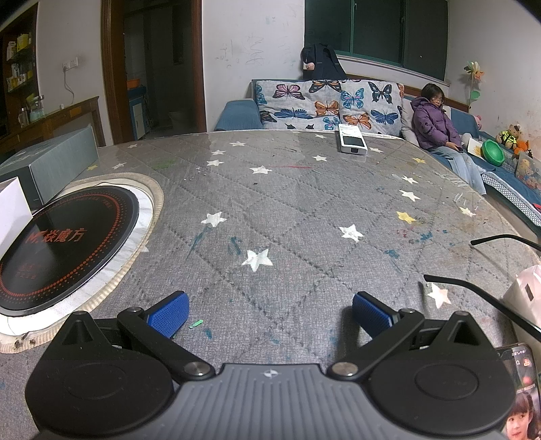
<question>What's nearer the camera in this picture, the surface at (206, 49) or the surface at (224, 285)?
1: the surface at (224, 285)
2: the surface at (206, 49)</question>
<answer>1</answer>
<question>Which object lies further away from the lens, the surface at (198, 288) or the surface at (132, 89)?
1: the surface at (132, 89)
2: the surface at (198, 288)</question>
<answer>1</answer>
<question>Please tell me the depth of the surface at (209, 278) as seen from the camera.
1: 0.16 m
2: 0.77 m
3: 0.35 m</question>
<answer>1</answer>
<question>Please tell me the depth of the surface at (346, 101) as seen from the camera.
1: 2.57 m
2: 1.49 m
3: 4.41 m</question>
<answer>2</answer>
